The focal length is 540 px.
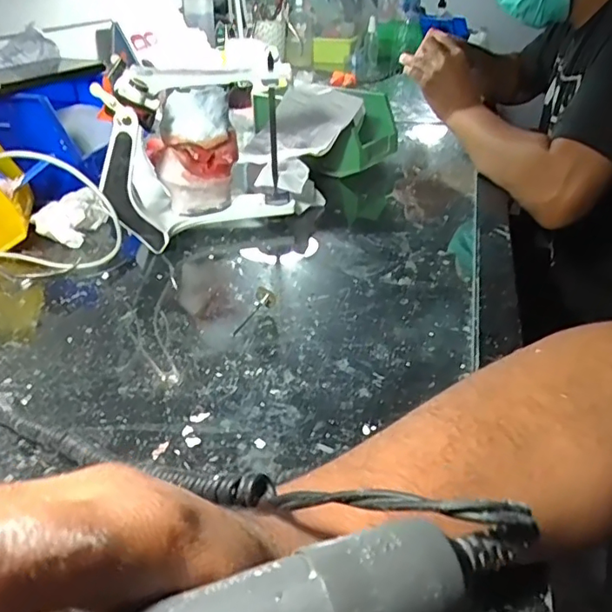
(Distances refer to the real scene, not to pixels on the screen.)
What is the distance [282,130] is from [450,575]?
2.058ft

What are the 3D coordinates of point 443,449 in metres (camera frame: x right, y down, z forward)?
(0.056, 0.058, 0.219)

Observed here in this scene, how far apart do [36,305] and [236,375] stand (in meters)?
0.191

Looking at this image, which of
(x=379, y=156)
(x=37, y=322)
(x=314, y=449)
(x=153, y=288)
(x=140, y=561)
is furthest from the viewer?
(x=379, y=156)

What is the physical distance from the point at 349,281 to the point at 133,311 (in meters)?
0.181

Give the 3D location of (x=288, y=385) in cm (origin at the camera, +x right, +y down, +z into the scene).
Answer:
(-1.2, 5.2, 35.4)

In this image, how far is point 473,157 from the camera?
729mm

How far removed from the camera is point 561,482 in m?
0.224

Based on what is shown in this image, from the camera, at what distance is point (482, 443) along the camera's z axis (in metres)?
0.224

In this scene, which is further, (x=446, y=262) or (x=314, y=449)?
(x=446, y=262)

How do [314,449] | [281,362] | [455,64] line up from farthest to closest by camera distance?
[455,64] > [281,362] > [314,449]

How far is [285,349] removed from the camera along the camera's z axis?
0.385 m

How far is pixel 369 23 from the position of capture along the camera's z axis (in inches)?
61.91

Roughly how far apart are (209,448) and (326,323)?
143mm

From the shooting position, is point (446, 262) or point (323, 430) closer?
point (323, 430)

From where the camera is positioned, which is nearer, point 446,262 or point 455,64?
point 446,262

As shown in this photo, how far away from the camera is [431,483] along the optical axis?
8.10 inches

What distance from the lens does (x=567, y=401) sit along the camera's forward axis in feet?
0.799

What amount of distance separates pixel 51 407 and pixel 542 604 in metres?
0.288

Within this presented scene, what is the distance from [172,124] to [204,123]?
0.094 ft

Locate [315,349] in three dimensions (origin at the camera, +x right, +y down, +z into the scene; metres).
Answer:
(0.006, 0.031, 0.384)

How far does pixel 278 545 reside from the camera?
17.1 cm

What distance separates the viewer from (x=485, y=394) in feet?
0.820
